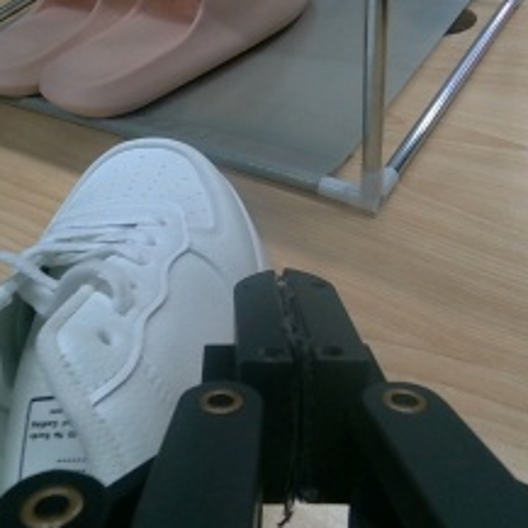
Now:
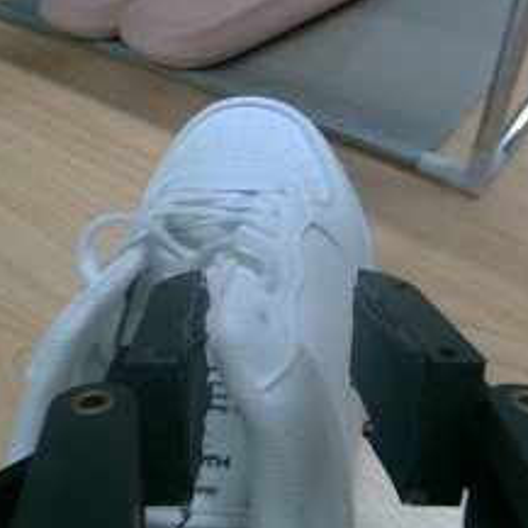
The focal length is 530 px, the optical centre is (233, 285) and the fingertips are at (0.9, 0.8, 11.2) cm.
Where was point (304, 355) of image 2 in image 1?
[148, 370]
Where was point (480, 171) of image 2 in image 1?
[373, 190]
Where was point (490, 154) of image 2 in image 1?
[378, 173]
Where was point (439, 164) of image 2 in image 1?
[336, 187]
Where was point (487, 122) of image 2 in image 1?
[368, 143]
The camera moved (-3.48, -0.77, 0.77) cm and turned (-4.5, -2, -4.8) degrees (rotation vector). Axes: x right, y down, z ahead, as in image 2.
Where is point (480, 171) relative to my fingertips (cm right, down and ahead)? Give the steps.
Match in image 1: (373, 190)
Lens distortion: small
Corrected for the turn = (373, 190) rotated by (4.5, 2, 4.8) degrees = (405, 158)
Parallax in x = 405 - 480 = -75 px
Pixels from centre = 405 - 233 = 172 px
Depth = (focal length × move right - pixels from centre × move ahead) / parallax = (530 × (-3.48) - 172 × 0.77) / (-75) = (-1844.4 - 132.44) / (-75) = -1976.84 / (-75) = 26.4 cm
Right of the camera = (x - centre x) × depth / focal length = (480 - 233) × 26.4 / 530 = 12.3 cm
Down from the camera = (y - centre y) × depth / focal length = (171 - 285) × 26.4 / 530 = -5.7 cm
From the fingertips = (right, down, depth) - fingertips = (12.3, -5.7, 26.4) - (0.9, 0.8, 11.2) = (11.4, -6.5, 15.2) cm
Between the fingers? no
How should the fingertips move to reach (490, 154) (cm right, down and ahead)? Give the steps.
Match in image 1: (378, 173)
Lens distortion: small
Corrected for the turn = (378, 173) rotated by (4.5, 2, 4.8) degrees = (412, 141)
Parallax in x = 412 - 490 = -78 px
Pixels from centre = 412 - 233 = 179 px
Depth = (focal length × move right - pixels from centre × move ahead) / parallax = (530 × (-3.48) - 179 × 0.77) / (-78) = (-1844.4 - 137.83) / (-78) = -1982.23 / (-78) = 25.4 cm
Right of the camera = (x - centre x) × depth / focal length = (490 - 233) × 25.4 / 530 = 12.3 cm
Down from the camera = (y - centre y) × depth / focal length = (154 - 285) × 25.4 / 530 = -6.3 cm
From the fingertips = (right, down, depth) - fingertips = (12.3, -6.3, 25.4) - (0.9, 0.8, 11.2) = (11.4, -7.1, 14.2) cm
Between the fingers? no
